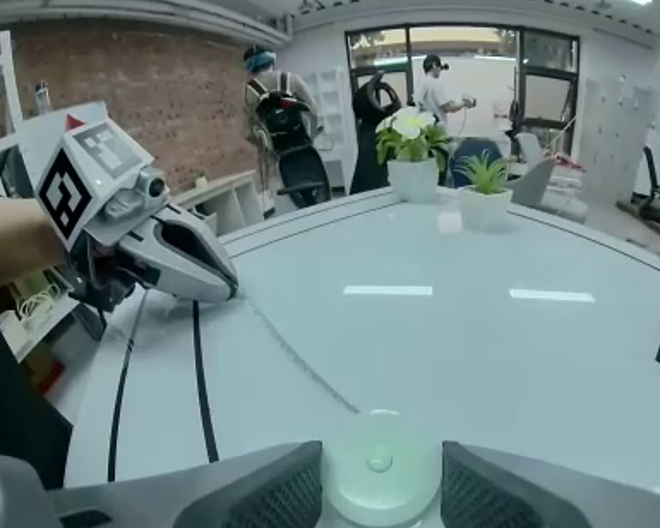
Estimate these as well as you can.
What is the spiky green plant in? The spiky green plant is in a white pot.
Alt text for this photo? A gripper holds a round, pale green object over a glossy white table, with people in the room behind.
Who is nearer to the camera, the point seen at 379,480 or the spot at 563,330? The point seen at 379,480.
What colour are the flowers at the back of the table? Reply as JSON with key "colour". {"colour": "white"}
